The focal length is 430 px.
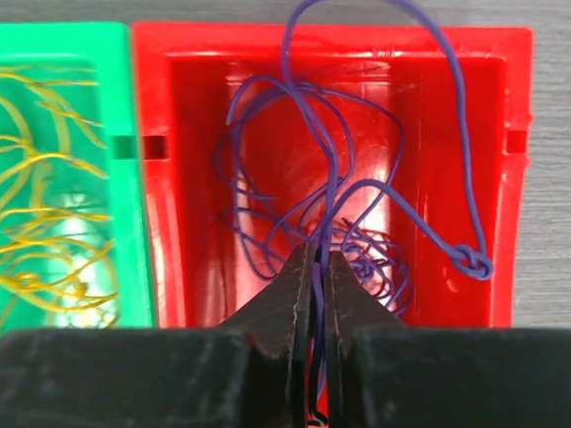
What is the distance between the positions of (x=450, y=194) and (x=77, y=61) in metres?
0.134

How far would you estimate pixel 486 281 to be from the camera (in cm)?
14.4

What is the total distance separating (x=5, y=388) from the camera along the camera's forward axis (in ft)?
0.109

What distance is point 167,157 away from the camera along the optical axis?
13.0 cm

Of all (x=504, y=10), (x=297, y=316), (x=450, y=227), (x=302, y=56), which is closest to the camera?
(x=297, y=316)

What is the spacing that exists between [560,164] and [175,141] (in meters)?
0.194

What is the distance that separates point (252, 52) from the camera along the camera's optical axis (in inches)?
4.95

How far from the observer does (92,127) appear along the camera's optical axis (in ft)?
0.642

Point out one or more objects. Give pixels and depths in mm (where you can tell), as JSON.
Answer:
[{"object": "red bin", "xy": [499, 166], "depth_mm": 133}, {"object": "purple cables", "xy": [341, 166]}, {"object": "green bin", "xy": [23, 35], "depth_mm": 125}, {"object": "yellow cables", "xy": [13, 235]}]

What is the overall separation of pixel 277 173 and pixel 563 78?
0.152 m

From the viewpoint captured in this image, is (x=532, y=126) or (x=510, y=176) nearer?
(x=510, y=176)

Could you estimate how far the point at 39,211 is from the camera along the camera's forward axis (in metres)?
0.203

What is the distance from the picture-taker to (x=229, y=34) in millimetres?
125

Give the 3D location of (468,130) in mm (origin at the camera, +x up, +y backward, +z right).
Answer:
(30, -146, 65)

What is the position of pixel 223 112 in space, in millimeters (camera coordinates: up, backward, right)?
(44, -191, -26)

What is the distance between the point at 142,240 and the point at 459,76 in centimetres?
11.3

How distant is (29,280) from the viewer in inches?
8.27

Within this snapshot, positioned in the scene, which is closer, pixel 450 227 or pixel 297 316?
pixel 297 316
